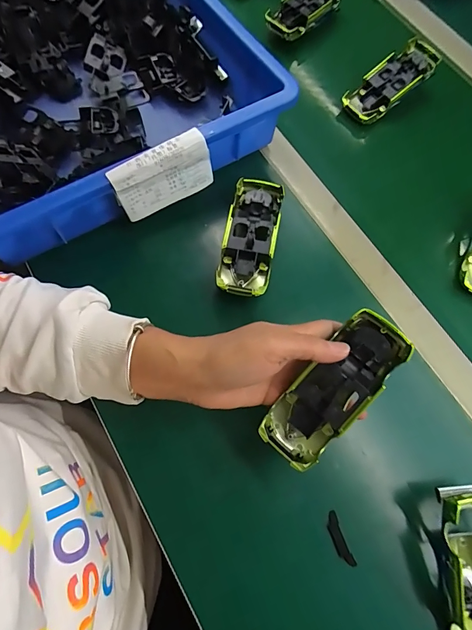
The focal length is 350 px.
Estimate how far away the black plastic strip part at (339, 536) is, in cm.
30.3
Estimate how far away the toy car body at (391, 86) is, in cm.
47.7
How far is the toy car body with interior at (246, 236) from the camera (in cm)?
37.8
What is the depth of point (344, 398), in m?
0.271
